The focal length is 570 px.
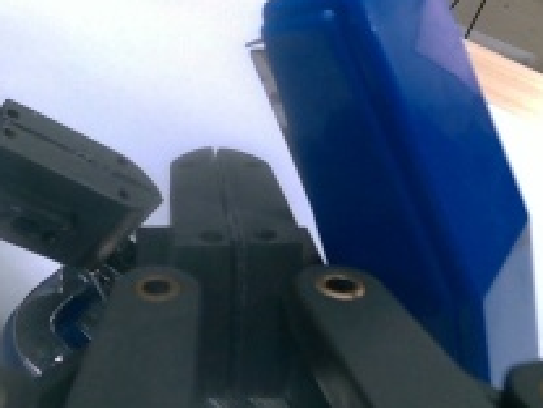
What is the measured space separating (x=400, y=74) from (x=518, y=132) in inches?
8.58

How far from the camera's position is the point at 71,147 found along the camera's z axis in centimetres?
11.4

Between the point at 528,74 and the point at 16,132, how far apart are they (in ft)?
1.078

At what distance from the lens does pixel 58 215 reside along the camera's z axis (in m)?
0.112

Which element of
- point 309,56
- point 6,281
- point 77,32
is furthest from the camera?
point 77,32

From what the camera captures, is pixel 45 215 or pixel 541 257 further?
pixel 541 257

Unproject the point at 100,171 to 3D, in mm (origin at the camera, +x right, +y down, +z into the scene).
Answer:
(-36, -7, 116)

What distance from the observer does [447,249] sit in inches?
2.86

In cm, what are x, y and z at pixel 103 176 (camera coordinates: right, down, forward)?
(-3.6, -0.6, 11.6)

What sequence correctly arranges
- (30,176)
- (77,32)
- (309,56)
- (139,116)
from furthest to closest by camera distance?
(77,32) > (139,116) > (30,176) > (309,56)

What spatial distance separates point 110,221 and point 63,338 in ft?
0.113

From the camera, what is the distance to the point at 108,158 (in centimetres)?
12.1

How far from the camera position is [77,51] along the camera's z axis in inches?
9.20

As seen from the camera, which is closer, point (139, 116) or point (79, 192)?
point (79, 192)

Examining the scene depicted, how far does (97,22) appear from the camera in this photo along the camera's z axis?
252 millimetres

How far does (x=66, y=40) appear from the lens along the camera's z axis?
0.237 meters

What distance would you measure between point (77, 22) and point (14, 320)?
0.166m

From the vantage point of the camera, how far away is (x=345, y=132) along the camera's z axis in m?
0.072

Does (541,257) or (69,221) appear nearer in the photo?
(69,221)

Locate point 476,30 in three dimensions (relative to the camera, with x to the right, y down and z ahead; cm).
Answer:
(44.7, -39.0, 134.0)

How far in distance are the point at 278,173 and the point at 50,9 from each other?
0.139 metres

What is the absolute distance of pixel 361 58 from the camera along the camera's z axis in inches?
2.79

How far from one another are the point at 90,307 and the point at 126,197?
0.120ft
